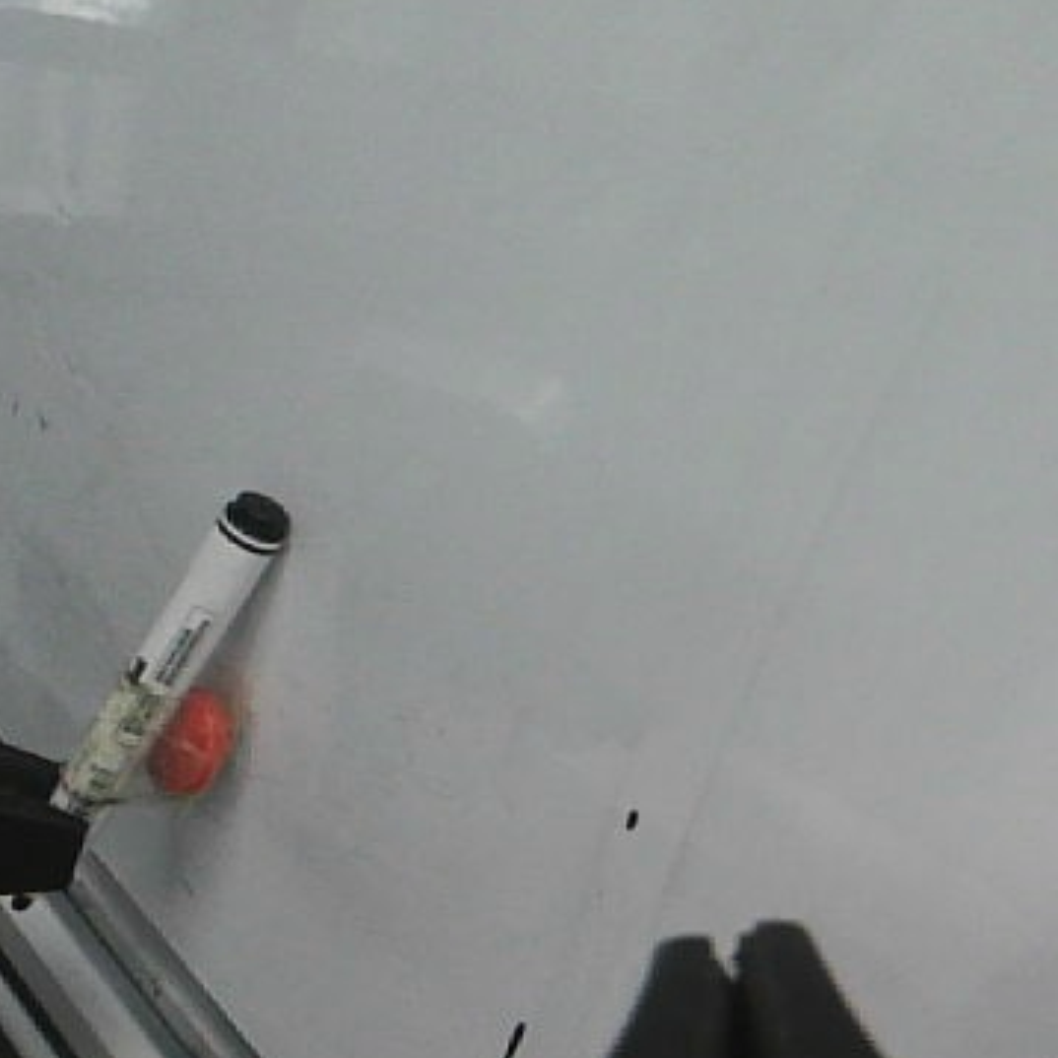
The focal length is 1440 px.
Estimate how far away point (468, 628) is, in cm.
30.9
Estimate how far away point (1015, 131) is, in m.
0.210
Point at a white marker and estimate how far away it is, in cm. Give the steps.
Position in the image: (231, 560)
Endpoints: (71, 812), (271, 501)
Span in the image = √((271 - 71)² + (812 - 501)²) = 370 px
True span ≈ 9.5 cm
Depth = focal length × true span / span in the image = 1440 × 9.5 / 370 = 37.0 cm
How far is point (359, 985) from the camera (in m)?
0.359
